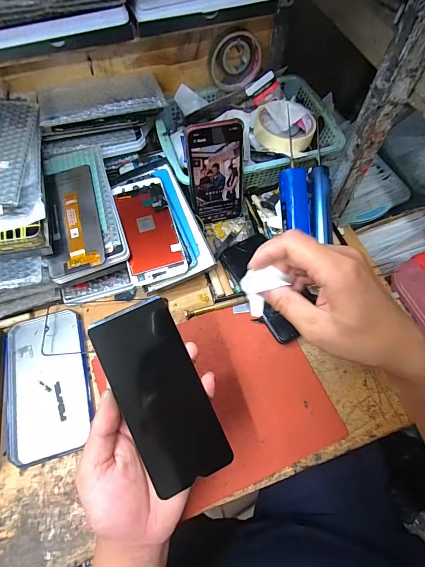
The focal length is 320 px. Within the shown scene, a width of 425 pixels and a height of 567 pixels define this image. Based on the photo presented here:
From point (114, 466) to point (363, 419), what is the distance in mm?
288

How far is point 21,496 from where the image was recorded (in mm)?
350

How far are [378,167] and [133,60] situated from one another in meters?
0.517

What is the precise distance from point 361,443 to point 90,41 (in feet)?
1.821

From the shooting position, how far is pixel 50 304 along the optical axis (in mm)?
436

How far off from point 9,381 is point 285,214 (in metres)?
0.423

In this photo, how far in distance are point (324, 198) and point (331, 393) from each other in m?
0.263

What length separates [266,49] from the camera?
0.506 meters

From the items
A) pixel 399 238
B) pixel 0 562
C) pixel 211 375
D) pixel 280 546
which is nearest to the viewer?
pixel 211 375

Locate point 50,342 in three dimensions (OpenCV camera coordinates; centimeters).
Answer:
(-21.5, 7.8, 42.7)

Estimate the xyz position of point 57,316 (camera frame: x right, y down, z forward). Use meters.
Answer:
(-0.212, 0.045, 0.439)

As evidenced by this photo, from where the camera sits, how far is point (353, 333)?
23.8 centimetres

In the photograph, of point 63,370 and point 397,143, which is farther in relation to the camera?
point 397,143

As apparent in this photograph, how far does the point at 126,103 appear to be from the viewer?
1.428 ft

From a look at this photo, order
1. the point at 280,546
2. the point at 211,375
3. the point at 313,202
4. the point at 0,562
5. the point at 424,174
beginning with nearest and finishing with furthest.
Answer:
1. the point at 211,375
2. the point at 0,562
3. the point at 280,546
4. the point at 313,202
5. the point at 424,174

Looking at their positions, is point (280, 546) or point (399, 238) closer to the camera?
point (280, 546)

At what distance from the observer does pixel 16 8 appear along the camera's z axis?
319 millimetres

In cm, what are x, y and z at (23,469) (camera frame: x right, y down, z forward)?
(-21.1, 20.8, 36.1)

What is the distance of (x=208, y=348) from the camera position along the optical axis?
1.371 feet

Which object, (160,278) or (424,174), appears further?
(424,174)

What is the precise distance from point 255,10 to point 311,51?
34.7 centimetres

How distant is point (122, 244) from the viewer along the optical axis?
405 millimetres

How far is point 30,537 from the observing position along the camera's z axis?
1.093 ft
